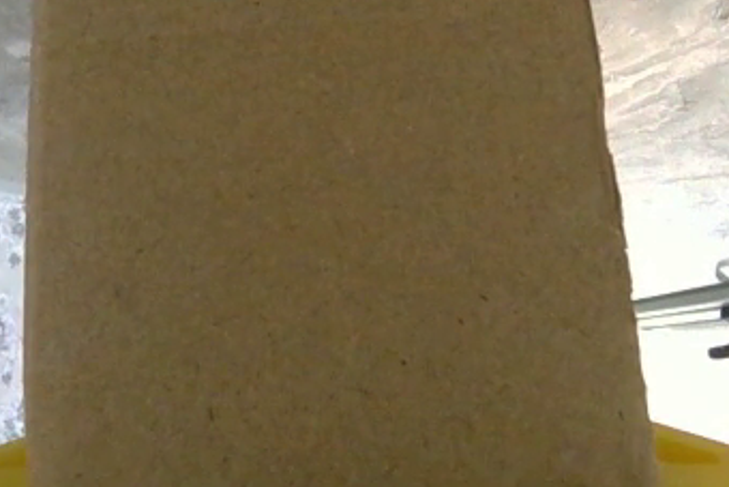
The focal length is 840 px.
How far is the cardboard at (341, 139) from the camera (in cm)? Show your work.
Real size ≈ 5.1 cm
Edge pixels: (31, 139), (605, 139)
Apparent size = 605 - 31 = 574 px
Depth = focal length × real size / apparent size = 840 × 5.1 / 574 = 7.5 cm
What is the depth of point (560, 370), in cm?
6.9
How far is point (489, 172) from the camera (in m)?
0.073
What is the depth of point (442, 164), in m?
0.073
